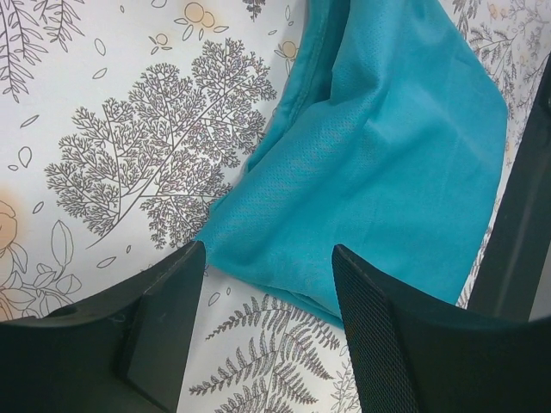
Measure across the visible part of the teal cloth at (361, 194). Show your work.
Real span ≈ 22.3 cm
Opposite edges: (307, 309), (447, 17)
Span in pixels = √((447 − 307)² + (309 − 17)²) = 324 px
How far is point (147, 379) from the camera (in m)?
0.085
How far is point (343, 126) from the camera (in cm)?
16.5
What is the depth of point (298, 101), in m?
0.202
